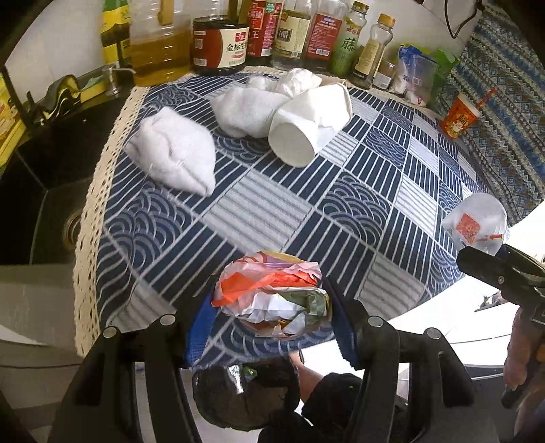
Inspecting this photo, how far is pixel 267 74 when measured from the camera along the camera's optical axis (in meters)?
0.319

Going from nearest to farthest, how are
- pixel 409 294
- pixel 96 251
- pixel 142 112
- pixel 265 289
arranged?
pixel 265 289, pixel 96 251, pixel 409 294, pixel 142 112

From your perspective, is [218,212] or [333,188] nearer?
[218,212]

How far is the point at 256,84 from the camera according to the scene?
0.213 metres

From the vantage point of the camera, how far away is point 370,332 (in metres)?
0.069

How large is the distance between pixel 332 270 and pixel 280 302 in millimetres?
96

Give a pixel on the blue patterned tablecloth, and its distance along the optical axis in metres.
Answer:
(358, 204), 0.211 metres

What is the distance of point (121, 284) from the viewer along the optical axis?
13.3 cm

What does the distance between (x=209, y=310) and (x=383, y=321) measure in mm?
79

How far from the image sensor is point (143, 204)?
16.9 centimetres

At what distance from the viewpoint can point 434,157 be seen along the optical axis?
0.304 meters

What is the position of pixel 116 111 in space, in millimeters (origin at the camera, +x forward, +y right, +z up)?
(223, -247, 182)

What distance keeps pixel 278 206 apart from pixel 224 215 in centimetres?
4.9

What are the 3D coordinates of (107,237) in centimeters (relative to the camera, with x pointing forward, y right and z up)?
(14.8, -15.1, -0.9)

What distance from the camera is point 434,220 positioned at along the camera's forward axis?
0.227m

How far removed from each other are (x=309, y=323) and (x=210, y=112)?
0.878 feet

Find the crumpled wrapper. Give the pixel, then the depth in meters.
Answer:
[272, 296], 0.091 meters

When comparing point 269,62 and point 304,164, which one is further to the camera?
point 269,62

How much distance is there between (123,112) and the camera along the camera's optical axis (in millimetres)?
221
